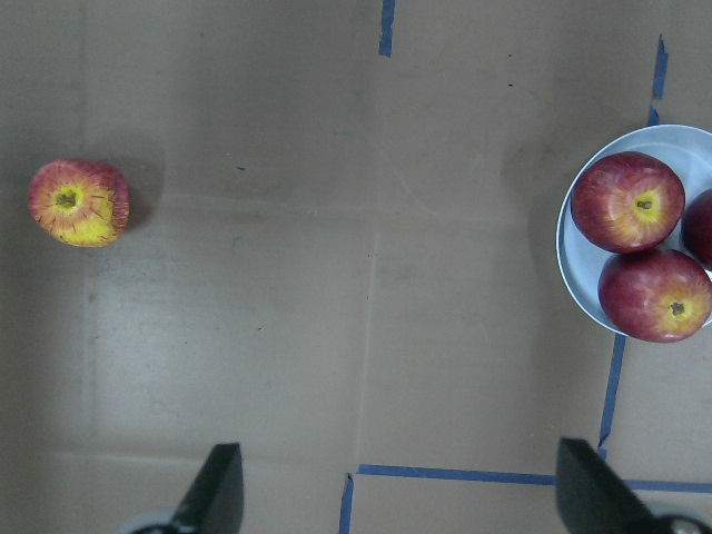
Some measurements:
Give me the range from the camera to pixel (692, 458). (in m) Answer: ~0.493 metres
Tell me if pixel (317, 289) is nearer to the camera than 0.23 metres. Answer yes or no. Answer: no
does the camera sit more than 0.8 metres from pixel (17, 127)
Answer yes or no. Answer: no
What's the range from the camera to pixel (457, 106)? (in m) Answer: ~0.442 metres
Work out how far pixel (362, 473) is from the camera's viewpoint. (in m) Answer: ~0.485 metres
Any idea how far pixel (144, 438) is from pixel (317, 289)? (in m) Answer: ~0.212 metres
